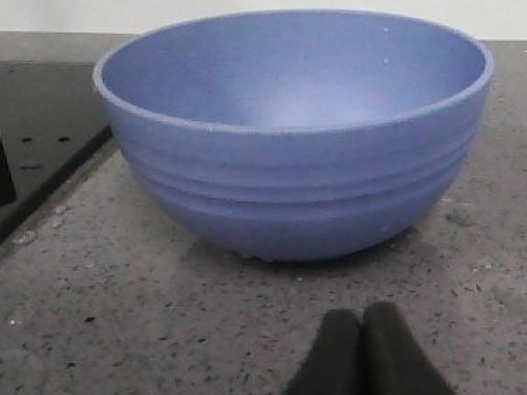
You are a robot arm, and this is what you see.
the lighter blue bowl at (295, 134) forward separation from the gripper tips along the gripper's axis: 0.095 metres.
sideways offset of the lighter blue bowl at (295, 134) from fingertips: Left: 0.020 metres.
